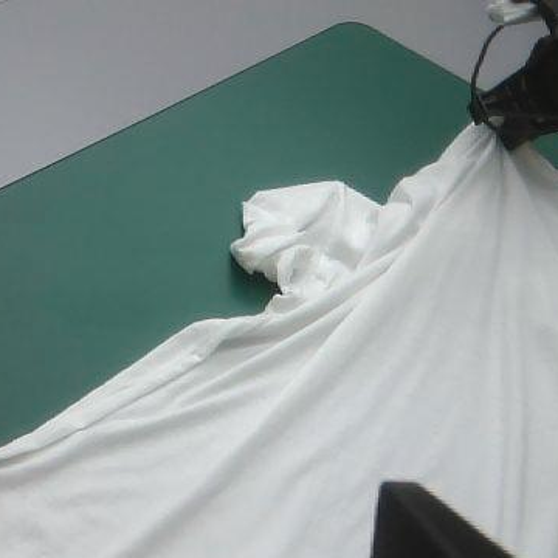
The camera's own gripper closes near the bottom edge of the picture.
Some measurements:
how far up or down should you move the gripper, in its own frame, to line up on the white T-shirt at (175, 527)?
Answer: down by 24.0 cm
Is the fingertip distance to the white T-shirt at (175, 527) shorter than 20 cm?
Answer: no
